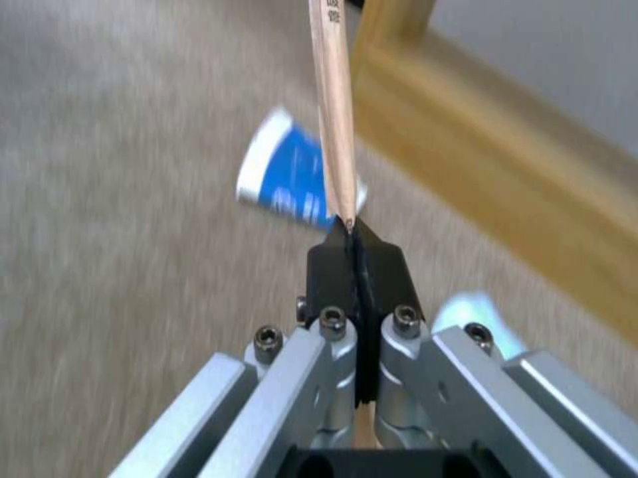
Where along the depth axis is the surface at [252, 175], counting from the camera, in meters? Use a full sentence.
The surface at [252, 175] is at a depth of 0.348m.
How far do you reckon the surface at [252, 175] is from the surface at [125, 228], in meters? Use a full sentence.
Going straight from the surface at [252, 175] to the surface at [125, 228] covers 0.127m.
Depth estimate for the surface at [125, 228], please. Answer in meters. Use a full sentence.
The z-distance from the camera to the surface at [125, 228] is 0.304m.
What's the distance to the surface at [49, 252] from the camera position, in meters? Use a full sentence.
From the lens, the surface at [49, 252] is about 0.267m away.
